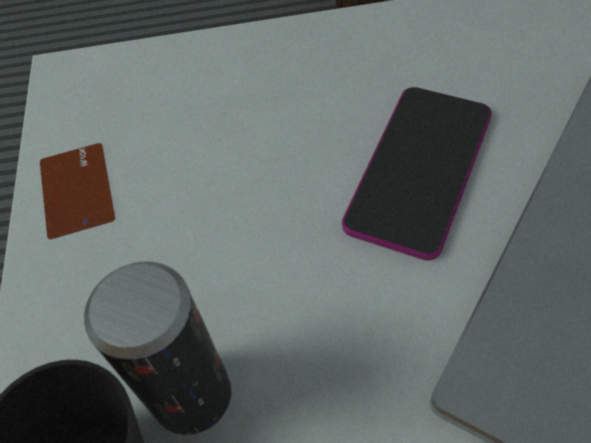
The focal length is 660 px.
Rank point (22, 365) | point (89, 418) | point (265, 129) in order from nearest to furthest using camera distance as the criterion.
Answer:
point (89, 418)
point (22, 365)
point (265, 129)

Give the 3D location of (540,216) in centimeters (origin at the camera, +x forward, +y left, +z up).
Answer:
(47.2, -17.6, 0.4)

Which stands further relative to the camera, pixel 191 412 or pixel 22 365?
pixel 22 365

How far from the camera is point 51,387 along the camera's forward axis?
1.239ft

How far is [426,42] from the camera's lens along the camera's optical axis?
599 mm

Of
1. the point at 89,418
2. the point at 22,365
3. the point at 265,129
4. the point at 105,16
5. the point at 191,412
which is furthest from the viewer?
the point at 105,16

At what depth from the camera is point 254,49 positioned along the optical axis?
2.011ft

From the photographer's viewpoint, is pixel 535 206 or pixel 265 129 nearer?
pixel 535 206

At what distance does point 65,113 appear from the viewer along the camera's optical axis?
586 mm

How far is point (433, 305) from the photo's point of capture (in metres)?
0.453

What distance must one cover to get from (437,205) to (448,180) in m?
0.025

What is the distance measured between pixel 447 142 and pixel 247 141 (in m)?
0.164

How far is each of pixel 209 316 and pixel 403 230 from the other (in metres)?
0.153

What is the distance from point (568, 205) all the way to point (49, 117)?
43.9cm

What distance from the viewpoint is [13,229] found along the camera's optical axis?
519 millimetres

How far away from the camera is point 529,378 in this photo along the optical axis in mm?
407

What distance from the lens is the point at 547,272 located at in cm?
44.6

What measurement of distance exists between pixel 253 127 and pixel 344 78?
9.5 cm

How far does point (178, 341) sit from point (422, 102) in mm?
323

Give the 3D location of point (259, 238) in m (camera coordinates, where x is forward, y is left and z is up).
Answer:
(0.495, 0.027, -0.013)

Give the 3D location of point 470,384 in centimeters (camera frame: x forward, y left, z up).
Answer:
(40.8, -10.9, -10.1)

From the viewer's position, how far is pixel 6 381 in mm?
447

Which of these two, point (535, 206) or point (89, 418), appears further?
point (535, 206)
